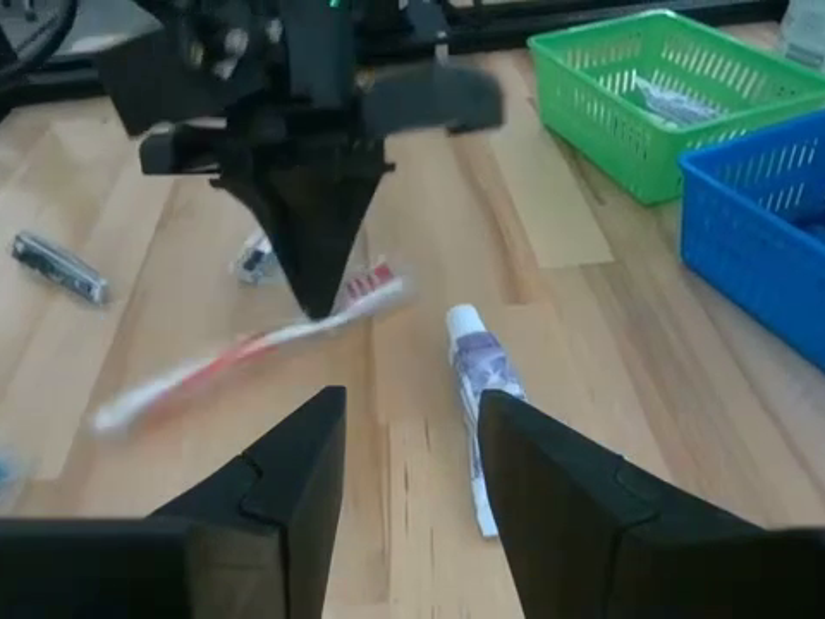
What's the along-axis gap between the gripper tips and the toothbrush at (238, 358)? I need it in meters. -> 0.154 m
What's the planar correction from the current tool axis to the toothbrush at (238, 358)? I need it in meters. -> left 0.076 m, then down 0.062 m
